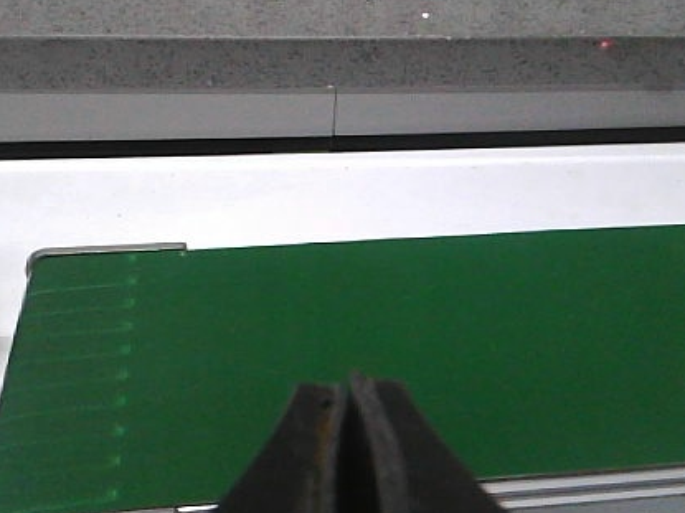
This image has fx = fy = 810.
Question: Please report the distance between the lens and the spot at pixel (525, 371). I need it in inches.
Answer: The spot at pixel (525, 371) has a depth from the camera of 14.6 inches.

Question: What is the depth value of the spot at pixel (598, 51) (inches)?
Answer: The depth of the spot at pixel (598, 51) is 22.5 inches.

Question: What's the z-distance of the spot at pixel (568, 439) from the camera (inches)?
Answer: The spot at pixel (568, 439) appears at a camera distance of 13.6 inches.

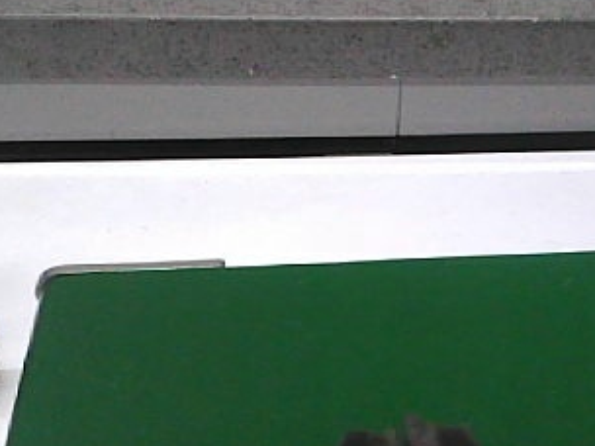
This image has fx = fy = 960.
Question: Please report the distance between the lens and the spot at pixel (517, 237). I need it in inches.
Answer: The spot at pixel (517, 237) has a depth from the camera of 21.5 inches.

Question: What is the depth value of the spot at pixel (529, 159) (inches)?
Answer: The depth of the spot at pixel (529, 159) is 23.9 inches.

Question: What's the z-distance of the spot at pixel (435, 347) from the camera (inches)?
Answer: The spot at pixel (435, 347) appears at a camera distance of 15.2 inches.

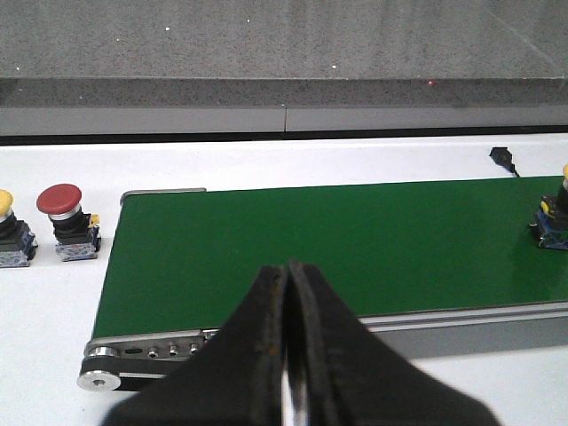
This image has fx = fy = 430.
Question: Please report the distance between the lens and the spot at pixel (35, 384). I need it in inches.
Answer: The spot at pixel (35, 384) has a depth from the camera of 13.7 inches.

Question: What is the depth value of the spot at pixel (166, 117) (inches)?
Answer: The depth of the spot at pixel (166, 117) is 22.7 inches.

Question: What's the z-distance of the spot at pixel (188, 24) from the camera (inches)?
Answer: The spot at pixel (188, 24) appears at a camera distance of 26.0 inches.

